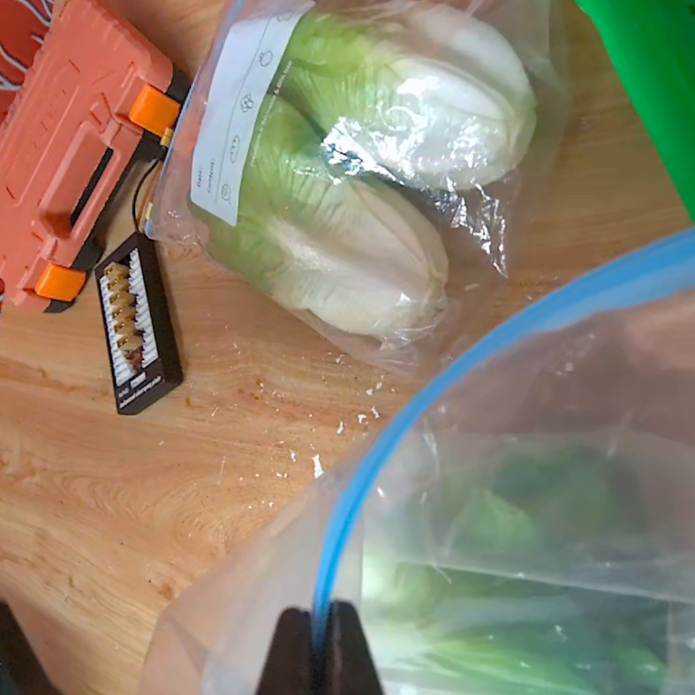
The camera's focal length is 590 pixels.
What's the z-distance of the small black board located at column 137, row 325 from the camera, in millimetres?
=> The camera is 528 millimetres from the small black board located at column 137, row 325.
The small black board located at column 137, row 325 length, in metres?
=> 0.145 metres.
